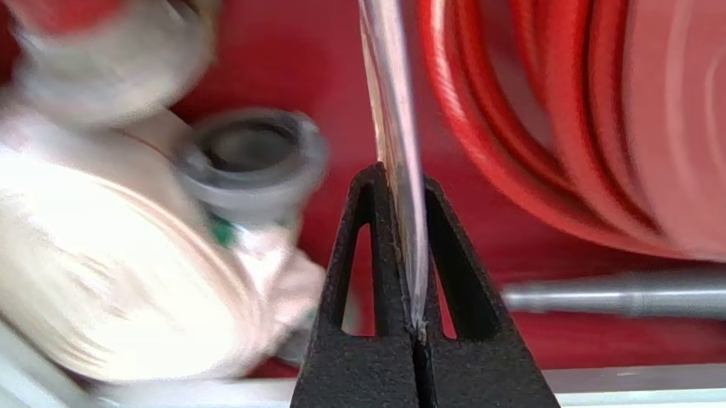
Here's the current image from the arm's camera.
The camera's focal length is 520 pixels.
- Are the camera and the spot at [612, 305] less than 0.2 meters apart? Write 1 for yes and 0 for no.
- 0
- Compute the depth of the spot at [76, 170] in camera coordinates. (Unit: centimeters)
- 32.0 centimeters.
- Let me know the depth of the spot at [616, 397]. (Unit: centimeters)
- 43.8 centimeters.
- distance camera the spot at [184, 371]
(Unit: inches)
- 18.9 inches.
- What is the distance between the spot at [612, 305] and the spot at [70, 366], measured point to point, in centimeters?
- 50.6 centimeters.
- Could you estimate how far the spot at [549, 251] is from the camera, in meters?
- 0.576 meters.
